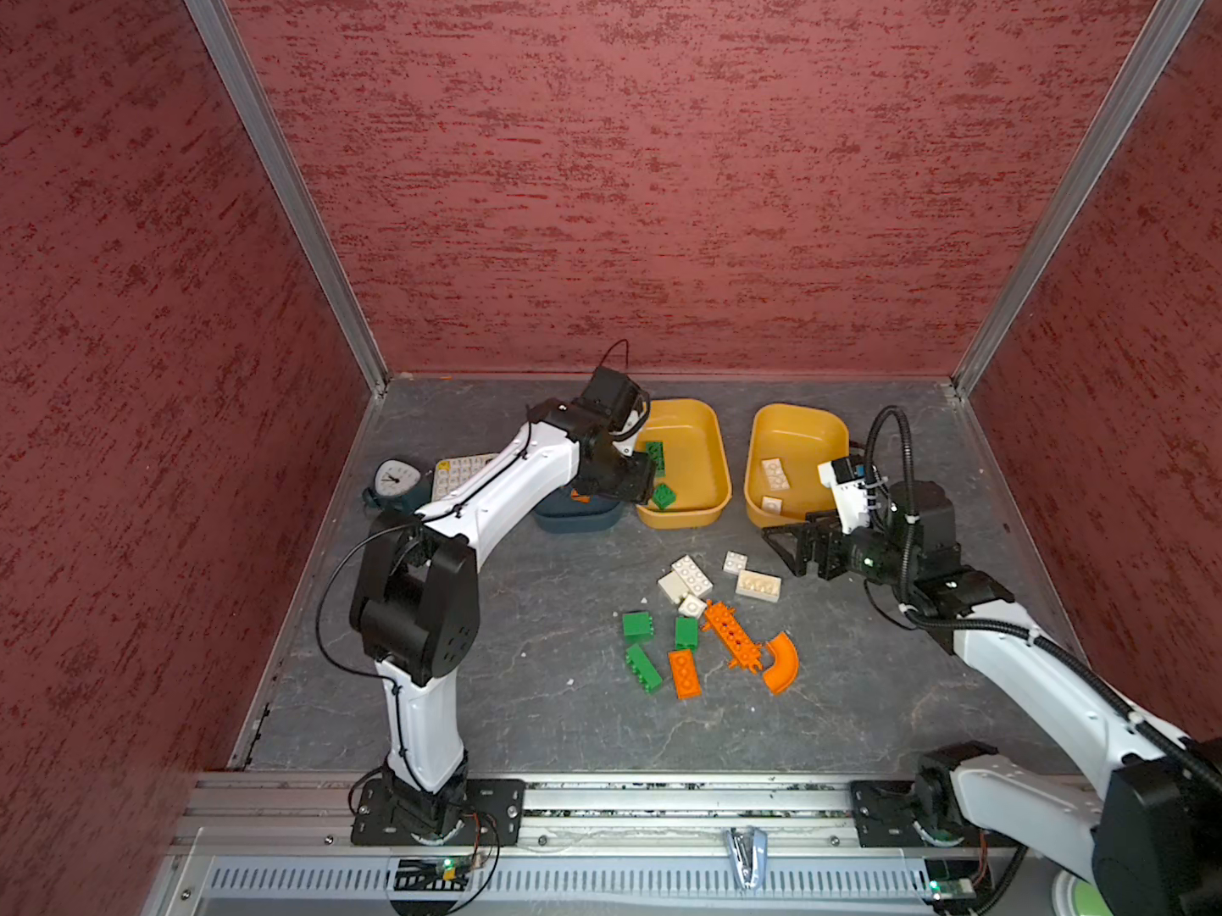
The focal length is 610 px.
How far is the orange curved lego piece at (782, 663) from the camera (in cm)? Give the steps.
Physical size ≈ 8.7 cm
Opposite edges: (780, 695), (785, 631)
Size in the image = √((785 - 780)² + (695 - 631)²) = 64 px
Depth = focal length × physical size / size in the image = 610 × 8.7 / 64 = 82.9 cm
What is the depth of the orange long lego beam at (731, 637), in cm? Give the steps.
Physical size ≈ 12.2 cm
Opposite edges: (704, 602), (758, 672)
Size in the image = √((758 - 704)² + (672 - 602)²) = 88 px
Depth = focal length × physical size / size in the image = 610 × 12.2 / 88 = 84.6 cm
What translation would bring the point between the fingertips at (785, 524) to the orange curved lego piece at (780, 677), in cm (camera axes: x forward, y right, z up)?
1.9, -0.2, -21.7
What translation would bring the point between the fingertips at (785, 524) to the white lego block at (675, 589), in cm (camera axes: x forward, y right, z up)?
10.2, -14.4, -11.5
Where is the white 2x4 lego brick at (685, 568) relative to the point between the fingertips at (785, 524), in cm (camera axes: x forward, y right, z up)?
12.1, -12.8, -8.6
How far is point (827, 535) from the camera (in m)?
0.729
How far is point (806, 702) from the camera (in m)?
0.848
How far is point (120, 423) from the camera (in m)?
0.657
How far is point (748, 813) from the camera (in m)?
0.766
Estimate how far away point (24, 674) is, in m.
0.556
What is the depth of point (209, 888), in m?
0.703
